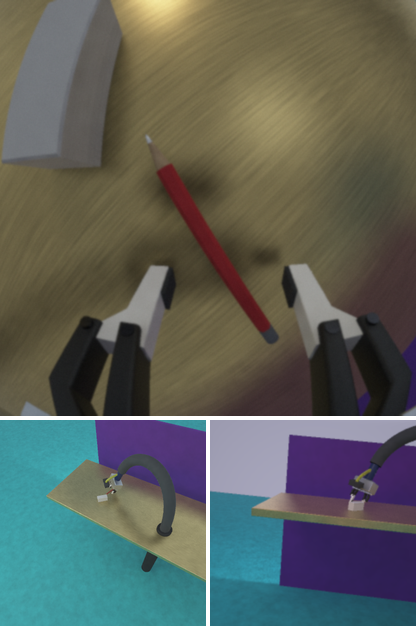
### What is the distance between the camera and the block at (63, 87) in centimeters? Tell me briefly.
Roughly 4.9 centimetres.

### dist pixel (198, 4) to the block at (63, 87) in centimeters? Tell me briefly.
The distance is about 8.7 centimetres.

### Give me the range from the camera to pixel (54, 170). Report lengths in centimeters. Tell me briefly.
About 8.3 centimetres.

### distance from camera to pixel (198, 4) in centimeters? Tell me briefly.
Depth: 8.1 centimetres.

### Say how far pixel (31, 348) is from the pencil at (209, 242). Report lengths in centimeters. Tell me briefly.
~13.9 centimetres

### The pencil at (209, 242) — depth in centimeters? Tell me briefly.
The camera is 8.6 centimetres from the pencil at (209, 242).

### Depth of pixel (31, 348) from the viewer in centimeters? Tell me briefly.
It's about 8.8 centimetres away.

### Estimate the distance between the camera and pixel (239, 248). Report lengths in centimeters. Tell me briefly.
Looks like 9.4 centimetres.

